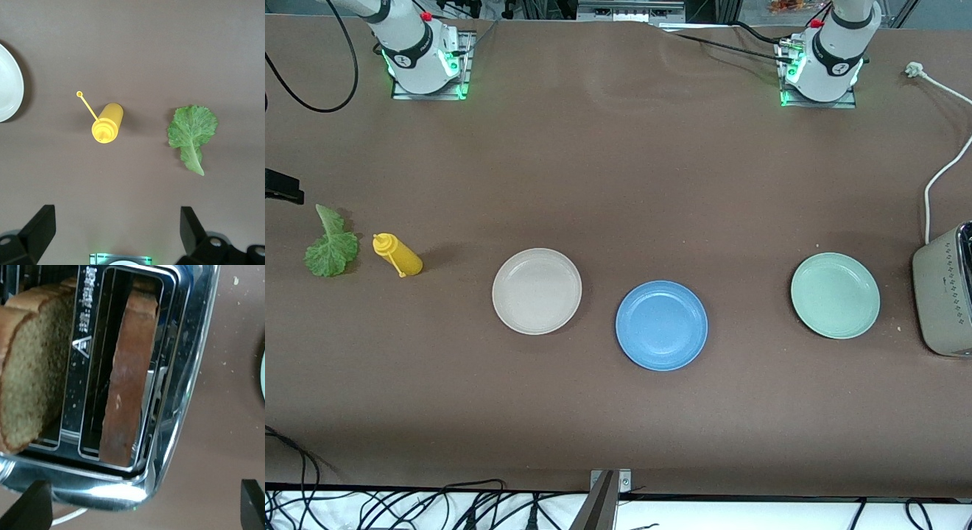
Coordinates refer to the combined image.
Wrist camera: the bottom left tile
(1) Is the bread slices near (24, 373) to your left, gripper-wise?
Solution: yep
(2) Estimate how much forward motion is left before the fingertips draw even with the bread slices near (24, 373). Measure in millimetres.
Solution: 33
